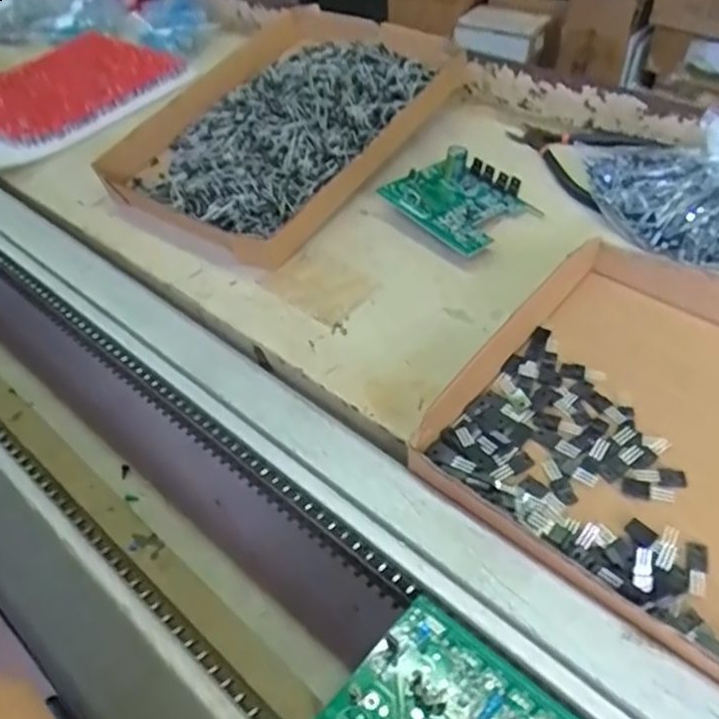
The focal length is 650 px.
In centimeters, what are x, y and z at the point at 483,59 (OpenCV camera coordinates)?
(13.4, -32.4, 69.5)

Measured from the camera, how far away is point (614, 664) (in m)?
0.298

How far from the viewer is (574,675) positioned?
0.979 ft

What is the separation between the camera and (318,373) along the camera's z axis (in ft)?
1.514

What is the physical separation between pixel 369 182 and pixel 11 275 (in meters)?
0.340

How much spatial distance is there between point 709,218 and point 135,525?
0.491m

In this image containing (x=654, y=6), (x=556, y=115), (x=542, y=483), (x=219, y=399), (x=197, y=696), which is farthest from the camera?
(x=654, y=6)

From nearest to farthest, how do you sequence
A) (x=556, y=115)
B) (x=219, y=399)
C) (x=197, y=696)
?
(x=197, y=696) < (x=219, y=399) < (x=556, y=115)

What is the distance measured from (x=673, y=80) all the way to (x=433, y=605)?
264.1 centimetres

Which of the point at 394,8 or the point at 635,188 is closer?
the point at 635,188

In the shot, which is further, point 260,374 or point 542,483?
point 260,374

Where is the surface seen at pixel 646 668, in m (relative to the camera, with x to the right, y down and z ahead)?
(0.130, 0.140, 0.296)

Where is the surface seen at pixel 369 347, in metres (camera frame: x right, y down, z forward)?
(0.007, -0.009, 0.483)

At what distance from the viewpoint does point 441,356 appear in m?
0.460

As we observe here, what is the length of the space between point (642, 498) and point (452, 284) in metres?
0.218

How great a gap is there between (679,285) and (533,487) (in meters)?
0.188

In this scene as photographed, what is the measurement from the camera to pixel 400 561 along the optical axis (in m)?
0.345

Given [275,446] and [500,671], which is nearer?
[500,671]

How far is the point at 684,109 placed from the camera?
58.3 cm

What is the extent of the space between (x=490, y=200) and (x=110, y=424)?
15.80 inches

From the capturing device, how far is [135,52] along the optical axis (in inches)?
35.29

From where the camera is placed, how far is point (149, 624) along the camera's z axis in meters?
0.325

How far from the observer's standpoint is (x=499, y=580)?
32.9 centimetres
